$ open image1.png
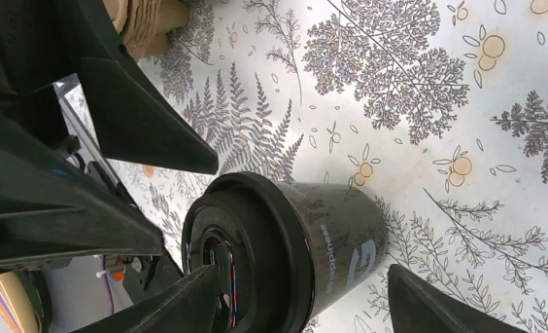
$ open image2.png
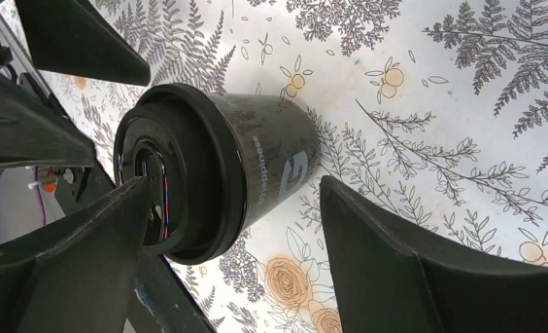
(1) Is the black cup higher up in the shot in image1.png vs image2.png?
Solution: no
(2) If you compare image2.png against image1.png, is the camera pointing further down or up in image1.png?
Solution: up
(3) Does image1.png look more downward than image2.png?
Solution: no
